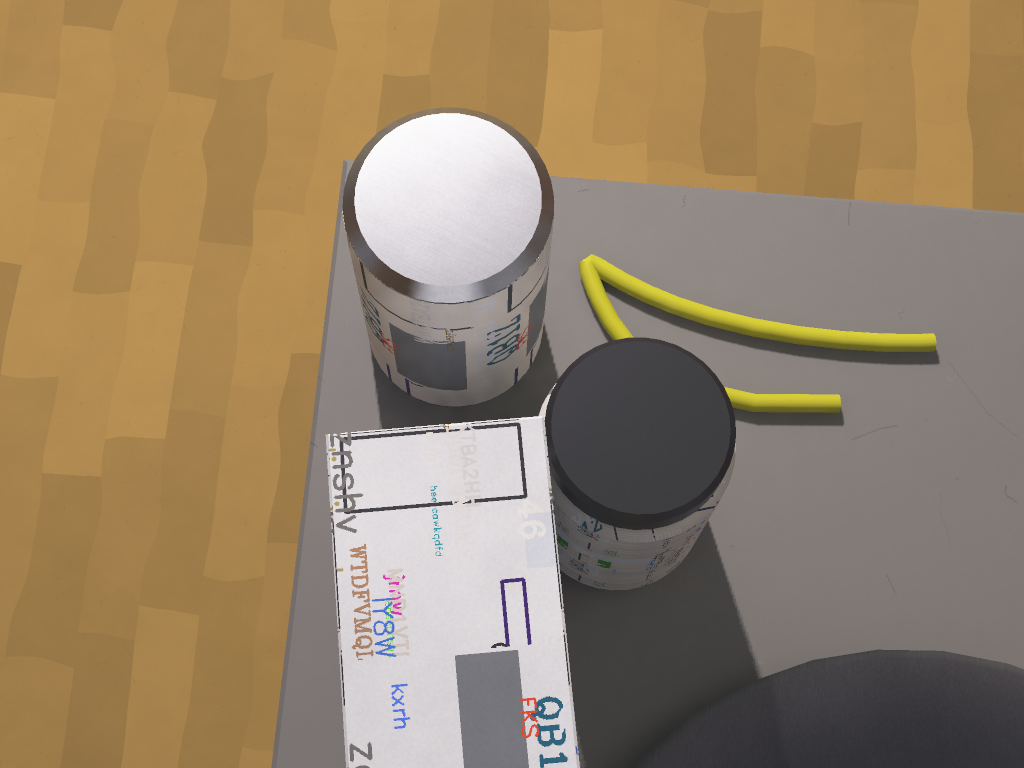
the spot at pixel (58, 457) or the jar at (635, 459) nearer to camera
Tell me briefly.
The jar at (635, 459).
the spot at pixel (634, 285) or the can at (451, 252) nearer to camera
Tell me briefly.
The can at (451, 252).
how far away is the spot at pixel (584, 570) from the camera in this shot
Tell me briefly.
22.5in.
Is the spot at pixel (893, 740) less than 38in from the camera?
yes
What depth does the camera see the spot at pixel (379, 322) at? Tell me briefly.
Maybe 21.8in.
